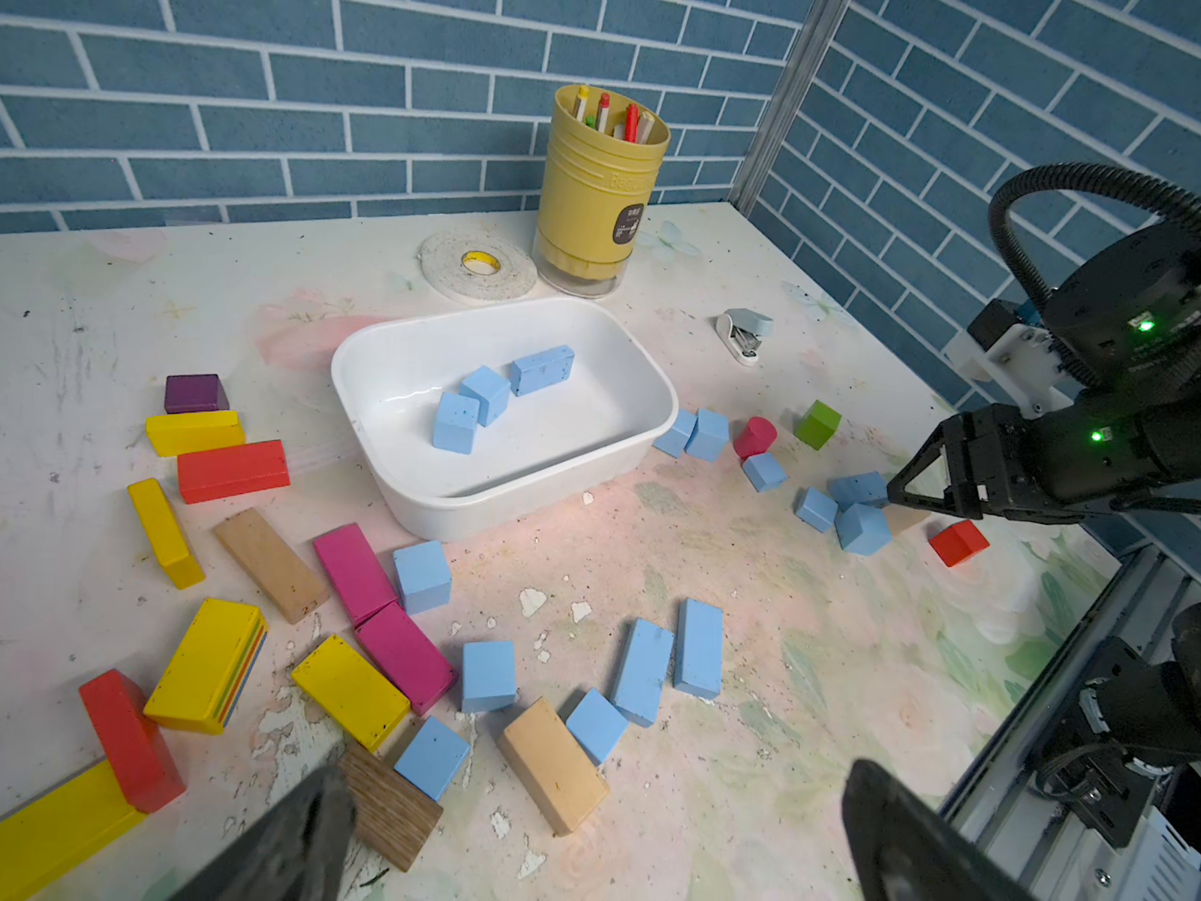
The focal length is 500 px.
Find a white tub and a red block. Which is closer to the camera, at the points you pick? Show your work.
White tub: pixel (573, 433), depth: about 44.3 cm
Red block: pixel (132, 739), depth: about 23.0 cm
Compare the depths: 23.0 < 44.3
Answer: red block
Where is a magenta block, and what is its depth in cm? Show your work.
Pixel: (347, 555)
Edge pixels: (335, 530), (376, 612)
Size in pixels = sqrt((376 - 335)^2 + (612 - 530)^2) = 92 px
Physical size: about 5.8 cm
Distance = focal length * physical size / size in pixels = 500 * 5.8 / 92 = 31.5 cm
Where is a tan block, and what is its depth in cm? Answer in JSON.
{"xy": [562, 780], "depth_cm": 26.6}
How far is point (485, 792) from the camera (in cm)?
27.9
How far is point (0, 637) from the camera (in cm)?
26.0
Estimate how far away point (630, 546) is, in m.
0.395
